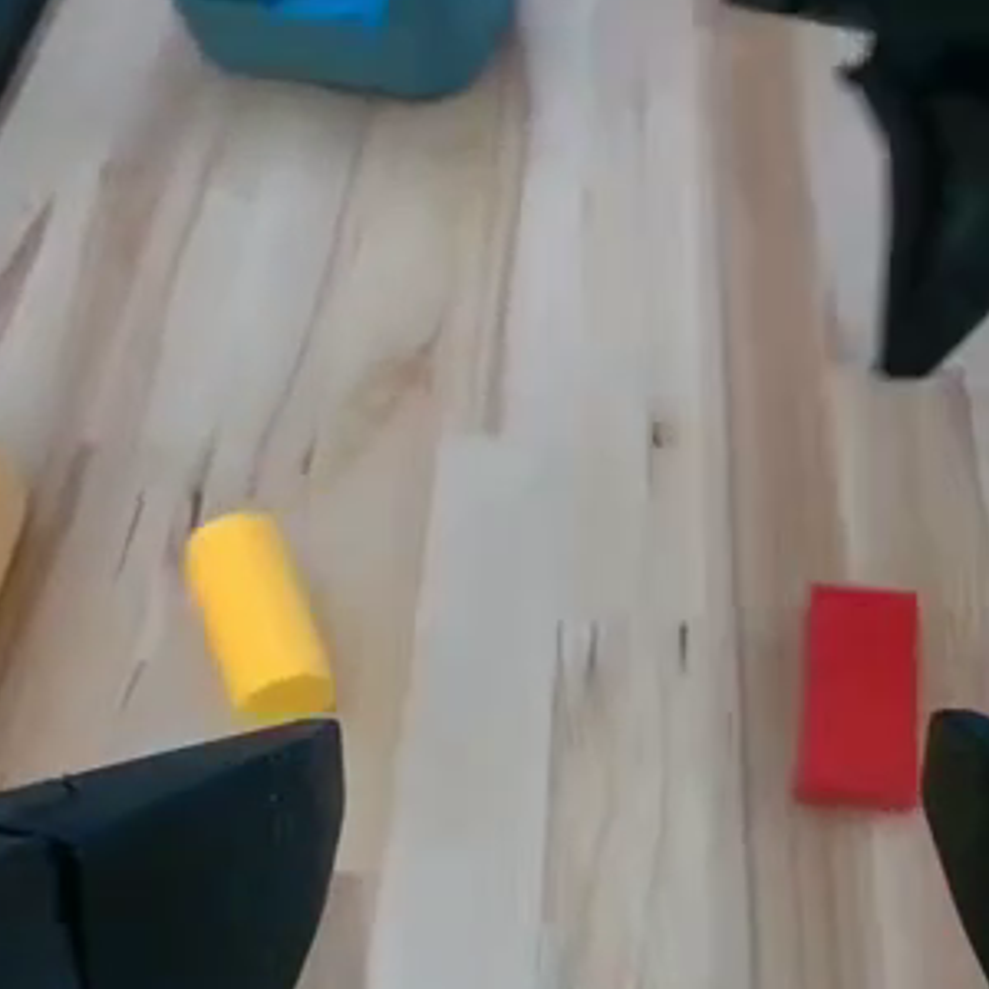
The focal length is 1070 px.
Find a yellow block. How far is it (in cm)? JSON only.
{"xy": [258, 611], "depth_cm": 31.0}
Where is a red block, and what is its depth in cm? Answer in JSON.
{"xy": [858, 693], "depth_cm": 28.7}
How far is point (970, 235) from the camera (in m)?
0.253
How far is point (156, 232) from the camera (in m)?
0.429
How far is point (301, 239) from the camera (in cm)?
41.9
